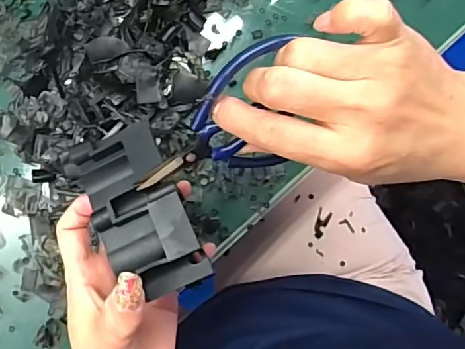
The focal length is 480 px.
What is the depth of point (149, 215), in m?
0.258
